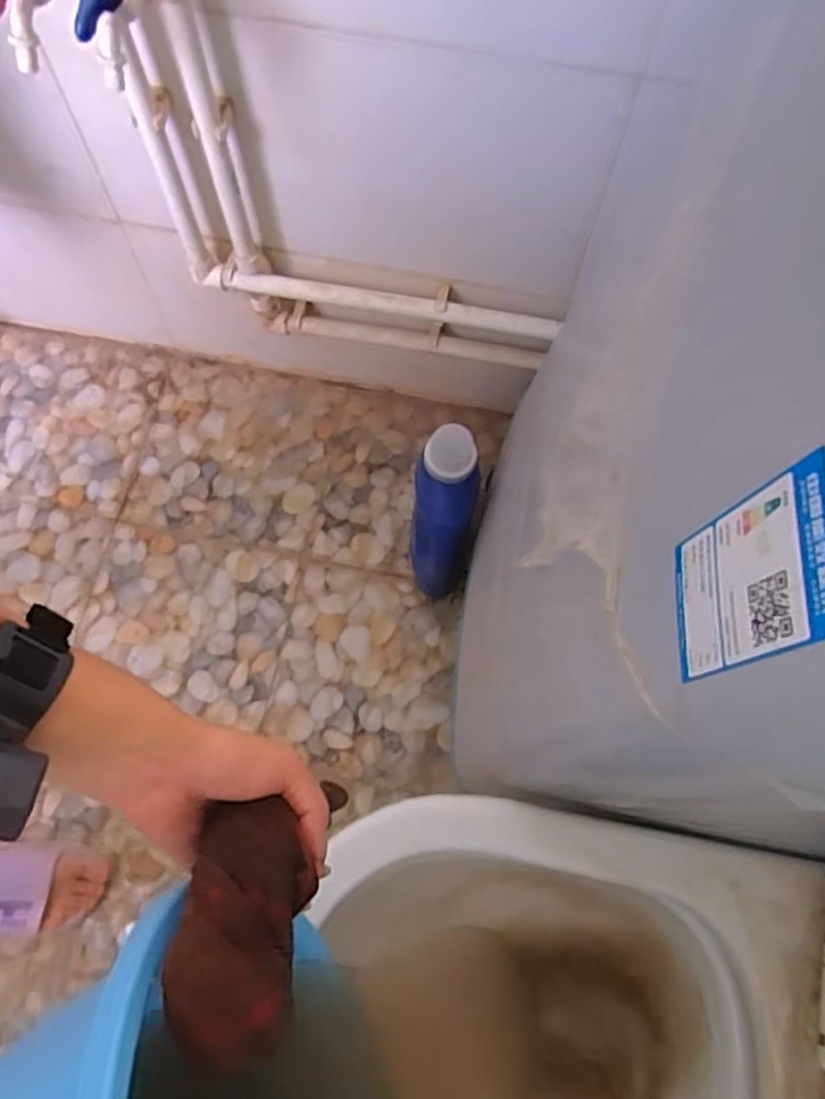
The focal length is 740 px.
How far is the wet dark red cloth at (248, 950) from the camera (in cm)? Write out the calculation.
Edges: (266, 796), (209, 1067)
Physical size ≈ 13.2 cm
Size in pixels = √((266 − 209)² + (1067 − 796)²) = 277 px
Depth = focal length × physical size ÷ size in pixels = 740 × 13.2 ÷ 277 = 35.3 cm
